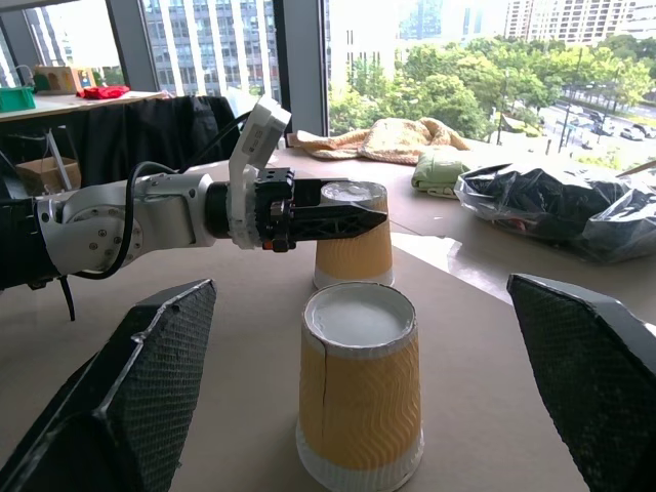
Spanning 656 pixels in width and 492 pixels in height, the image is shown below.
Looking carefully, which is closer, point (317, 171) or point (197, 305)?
point (197, 305)

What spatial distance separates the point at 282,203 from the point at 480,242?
0.217 m

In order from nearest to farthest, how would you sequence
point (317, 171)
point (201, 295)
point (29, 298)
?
point (201, 295) → point (29, 298) → point (317, 171)

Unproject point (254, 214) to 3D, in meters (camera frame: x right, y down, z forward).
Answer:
(-0.050, -0.024, 0.302)

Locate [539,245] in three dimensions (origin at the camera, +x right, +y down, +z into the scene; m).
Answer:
(0.211, -0.002, 0.393)

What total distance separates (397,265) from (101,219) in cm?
24.2

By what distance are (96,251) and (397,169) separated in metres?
0.457

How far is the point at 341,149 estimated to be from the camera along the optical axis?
0.746 m

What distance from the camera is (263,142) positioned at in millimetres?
301

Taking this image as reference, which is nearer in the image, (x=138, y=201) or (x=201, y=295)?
(x=201, y=295)

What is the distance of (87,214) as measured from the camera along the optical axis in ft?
0.956

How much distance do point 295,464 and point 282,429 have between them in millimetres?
23

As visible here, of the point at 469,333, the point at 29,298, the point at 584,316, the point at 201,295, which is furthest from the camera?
the point at 29,298

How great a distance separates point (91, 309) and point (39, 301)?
57 mm

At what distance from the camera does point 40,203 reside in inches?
11.46

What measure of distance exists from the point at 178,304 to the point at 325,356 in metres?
0.109

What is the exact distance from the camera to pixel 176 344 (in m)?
0.078

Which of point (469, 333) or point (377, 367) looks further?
point (469, 333)

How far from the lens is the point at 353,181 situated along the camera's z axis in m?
0.343

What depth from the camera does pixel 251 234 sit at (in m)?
0.306

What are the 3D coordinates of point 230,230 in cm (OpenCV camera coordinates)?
(-7.0, -1.3, 31.0)

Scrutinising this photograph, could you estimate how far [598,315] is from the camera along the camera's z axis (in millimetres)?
70

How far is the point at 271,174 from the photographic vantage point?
0.315 metres
